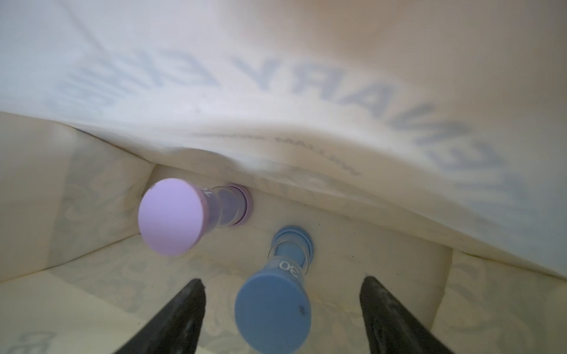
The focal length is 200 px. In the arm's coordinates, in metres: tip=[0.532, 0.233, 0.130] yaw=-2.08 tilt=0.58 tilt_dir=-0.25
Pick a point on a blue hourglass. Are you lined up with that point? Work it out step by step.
Blue hourglass: pixel (273, 309)
Where the gripper would land: (288, 274)
Offset right in the image ≈ -0.008 m
Offset up in the image ≈ -0.016 m
Image right, in the arm's axes = (cos(yaw), sin(yaw)) = (cos(-2.08), sin(-2.08)) = (-0.487, -0.873)
Image up, in the arm's axes = (-sin(yaw), cos(yaw)) = (0.873, -0.487)
Move = offset right · image right + offset up · image up = -0.008 · (-0.487, -0.873) + (-0.016) · (0.873, -0.487) = (-0.010, 0.015) m
New position = tip + move = (0.532, 0.233) + (-0.010, 0.015) = (0.522, 0.248) m
Distance to move = √((-0.010)² + 0.015²) = 0.018 m
Lined up (within 0.02 m)? 0.018 < 0.02, so yes
